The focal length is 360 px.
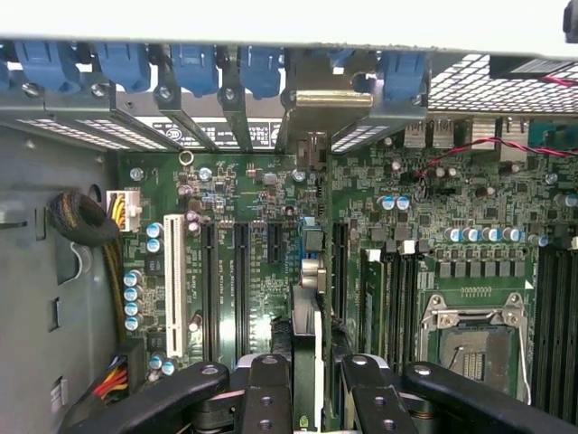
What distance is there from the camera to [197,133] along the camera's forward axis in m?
0.161

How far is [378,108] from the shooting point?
11.7 centimetres

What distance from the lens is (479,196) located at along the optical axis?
0.230 meters

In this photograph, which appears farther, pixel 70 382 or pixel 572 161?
pixel 572 161

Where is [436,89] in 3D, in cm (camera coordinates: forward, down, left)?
(15.5, -5.7, -6.5)

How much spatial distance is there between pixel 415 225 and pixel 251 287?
0.114 m

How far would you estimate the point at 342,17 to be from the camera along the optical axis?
0.074m

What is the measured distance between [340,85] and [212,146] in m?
0.107

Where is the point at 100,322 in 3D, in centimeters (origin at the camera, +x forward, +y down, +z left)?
(20.6, 5.9, 10.9)

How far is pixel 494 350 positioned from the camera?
24.0 cm

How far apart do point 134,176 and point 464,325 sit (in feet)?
0.770

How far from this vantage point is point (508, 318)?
23.6 cm

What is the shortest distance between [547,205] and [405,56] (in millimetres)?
201

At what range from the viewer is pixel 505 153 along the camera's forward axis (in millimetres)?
202

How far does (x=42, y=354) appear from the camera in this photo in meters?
0.154

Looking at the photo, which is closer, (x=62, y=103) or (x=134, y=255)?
(x=62, y=103)

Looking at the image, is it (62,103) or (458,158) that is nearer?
(62,103)

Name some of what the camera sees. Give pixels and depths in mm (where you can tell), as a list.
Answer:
- empty CPU socket (474, 339): 238 mm
- gpu (307, 312)
- green motherboard (263, 194): 223 mm
